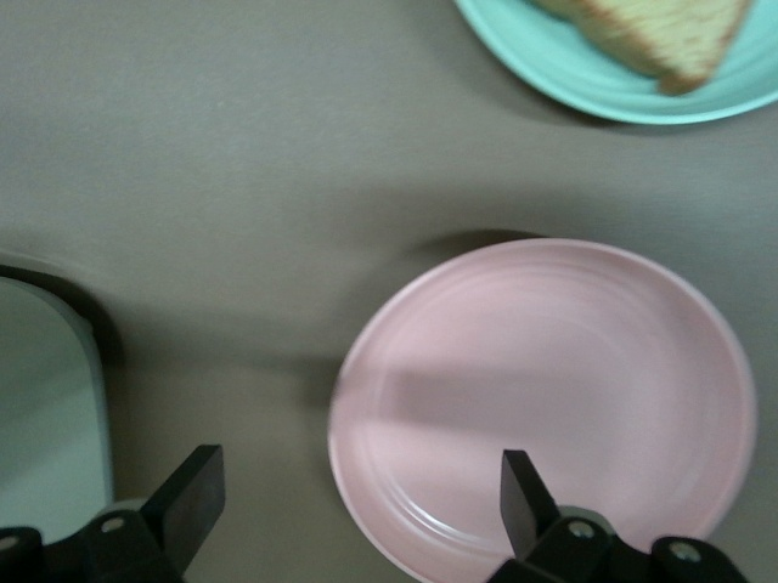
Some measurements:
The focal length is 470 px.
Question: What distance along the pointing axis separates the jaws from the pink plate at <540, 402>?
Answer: 8.0 centimeters

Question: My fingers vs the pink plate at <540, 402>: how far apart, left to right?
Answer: 8.7 centimeters to the right

